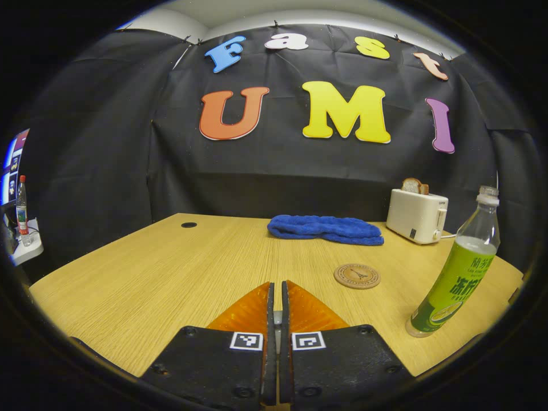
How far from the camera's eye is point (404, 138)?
52.2 cm

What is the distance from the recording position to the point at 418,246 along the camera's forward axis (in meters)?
0.381

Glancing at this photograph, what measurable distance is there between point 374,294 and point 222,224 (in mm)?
501

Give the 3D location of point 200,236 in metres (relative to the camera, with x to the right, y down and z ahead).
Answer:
(-0.203, 0.094, 0.464)

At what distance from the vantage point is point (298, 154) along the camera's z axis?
24.34 inches

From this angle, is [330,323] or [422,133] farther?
[422,133]

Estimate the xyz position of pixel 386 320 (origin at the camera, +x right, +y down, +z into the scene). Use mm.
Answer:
(147, 170, 157)

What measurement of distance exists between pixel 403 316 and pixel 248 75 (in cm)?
103.7

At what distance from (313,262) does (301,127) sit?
0.532m

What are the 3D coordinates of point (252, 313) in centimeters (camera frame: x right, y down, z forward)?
(-1.4, 7.5, 9.3)

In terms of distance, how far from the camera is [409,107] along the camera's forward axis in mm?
493

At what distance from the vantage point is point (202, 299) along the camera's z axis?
0.692ft

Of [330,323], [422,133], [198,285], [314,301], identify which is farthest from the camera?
[422,133]

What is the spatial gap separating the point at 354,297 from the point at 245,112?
2.514 ft

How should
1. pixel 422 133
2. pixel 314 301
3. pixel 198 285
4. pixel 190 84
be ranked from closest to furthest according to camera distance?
pixel 314 301, pixel 198 285, pixel 422 133, pixel 190 84

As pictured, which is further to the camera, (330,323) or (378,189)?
(378,189)

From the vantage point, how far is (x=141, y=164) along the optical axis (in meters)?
0.658

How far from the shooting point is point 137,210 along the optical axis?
0.657 m

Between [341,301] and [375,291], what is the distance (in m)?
0.067

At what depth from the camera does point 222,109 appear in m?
0.666

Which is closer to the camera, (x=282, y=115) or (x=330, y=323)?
(x=330, y=323)

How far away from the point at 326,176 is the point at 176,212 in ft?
2.136

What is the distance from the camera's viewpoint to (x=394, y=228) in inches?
19.90
